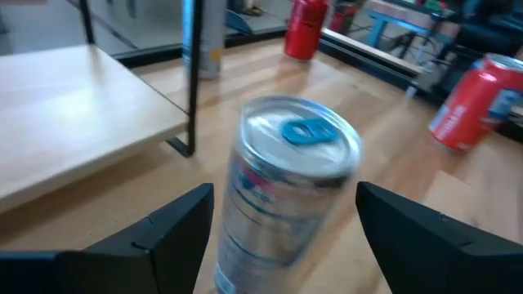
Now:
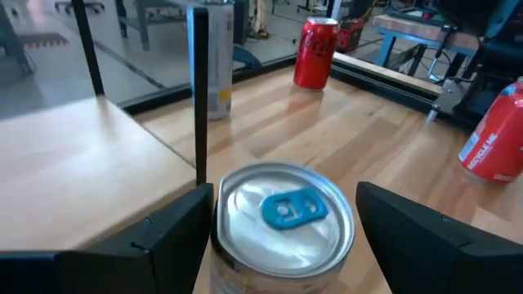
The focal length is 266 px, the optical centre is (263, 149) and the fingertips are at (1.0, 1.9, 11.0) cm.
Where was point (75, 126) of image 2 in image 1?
[63, 69]
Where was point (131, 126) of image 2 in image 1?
[125, 74]
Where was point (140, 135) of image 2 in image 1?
[133, 82]
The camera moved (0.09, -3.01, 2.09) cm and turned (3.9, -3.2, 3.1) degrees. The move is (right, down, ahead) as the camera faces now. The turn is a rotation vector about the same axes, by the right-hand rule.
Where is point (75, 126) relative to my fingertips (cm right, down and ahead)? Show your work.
Same point in image 1: (63, 69)
Lens distortion: small
Corrected for the turn = (63, 69) rotated by (-3.9, 3.2, -3.1) degrees = (85, 101)
Disparity in y = 101 − 126 = -25 px
Pixels from centre = 101 − 149 = -48 px
Depth = (focal length × move down − pixels from centre × move ahead) ÷ disparity = (266 × (-3.01) − (-48) × 2.09) ÷ (-25) = (-800.66 − (-100.32)) ÷ (-25) = -700.34 ÷ (-25) = 28.0 cm
Right of the camera ≈ -20.0 cm
Down from the camera ≈ -2.5 cm
Offset = (right, down, depth) − fingertips = (-20.0, -2.5, 28.0) − (1.0, 1.9, 11.0) = (-21.0, -4.4, 17.0) cm
Between the fingers? no
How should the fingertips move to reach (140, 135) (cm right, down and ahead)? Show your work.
Same point in image 1: (133, 82)
Lens distortion: small
Corrected for the turn = (133, 82) rotated by (-3.9, 3.2, -3.1) degrees = (150, 109)
Disparity in y = 109 − 135 = -26 px
Pixels from centre = 109 − 149 = -40 px
Depth = (focal length × move down − pixels from centre × move ahead) ÷ disparity = (266 × (-3.01) − (-40) × 2.09) ÷ (-26) = (-800.66 − (-83.6)) ÷ (-26) = -717.06 ÷ (-26) = 27.6 cm
Right of the camera = (x − centre x) × depth ÷ focal length = (140 − 263) × 27.6 ÷ 266 = -12.8 cm
Down from the camera = (y − centre y) × depth ÷ focal length = (135 − 149) × 27.6 ÷ 266 = -1.5 cm
Offset = (right, down, depth) − fingertips = (-12.8, -1.5, 27.6) − (1.0, 1.9, 11.0) = (-13.8, -3.4, 16.6) cm
Between the fingers? no
